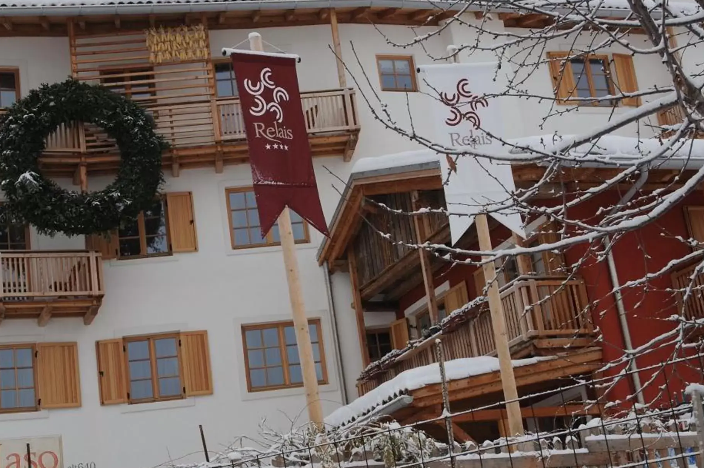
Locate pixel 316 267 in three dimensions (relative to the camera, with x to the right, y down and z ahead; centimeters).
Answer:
(-71, 68, 2324)

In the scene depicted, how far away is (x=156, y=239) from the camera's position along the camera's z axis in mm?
23131

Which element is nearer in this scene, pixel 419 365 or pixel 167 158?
pixel 419 365

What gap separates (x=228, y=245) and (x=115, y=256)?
7.53 feet

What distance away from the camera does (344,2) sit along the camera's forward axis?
2384 cm

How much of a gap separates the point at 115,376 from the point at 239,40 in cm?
778

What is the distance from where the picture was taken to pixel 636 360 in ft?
53.4

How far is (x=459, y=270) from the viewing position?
20.3m

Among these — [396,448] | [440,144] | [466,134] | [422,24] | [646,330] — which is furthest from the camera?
[422,24]

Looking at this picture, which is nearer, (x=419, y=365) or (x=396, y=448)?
(x=396, y=448)

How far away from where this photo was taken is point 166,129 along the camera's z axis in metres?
22.9

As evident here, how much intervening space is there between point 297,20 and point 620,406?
12208mm

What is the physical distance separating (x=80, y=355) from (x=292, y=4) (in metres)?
8.40

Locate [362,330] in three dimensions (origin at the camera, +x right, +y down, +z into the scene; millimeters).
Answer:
(207, 1881, 22376)

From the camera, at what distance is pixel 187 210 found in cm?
2331

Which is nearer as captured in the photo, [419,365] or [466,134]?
[466,134]

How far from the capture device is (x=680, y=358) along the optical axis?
6378mm

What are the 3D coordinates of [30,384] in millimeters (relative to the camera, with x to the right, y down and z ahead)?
(-6079, 2856, 21370)

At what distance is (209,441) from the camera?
22.0 m

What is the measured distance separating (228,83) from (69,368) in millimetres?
7055

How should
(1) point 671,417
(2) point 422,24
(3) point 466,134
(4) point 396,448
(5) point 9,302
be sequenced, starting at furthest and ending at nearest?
(2) point 422,24 → (5) point 9,302 → (3) point 466,134 → (4) point 396,448 → (1) point 671,417

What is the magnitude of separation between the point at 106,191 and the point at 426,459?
13135mm

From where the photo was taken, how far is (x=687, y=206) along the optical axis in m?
18.0
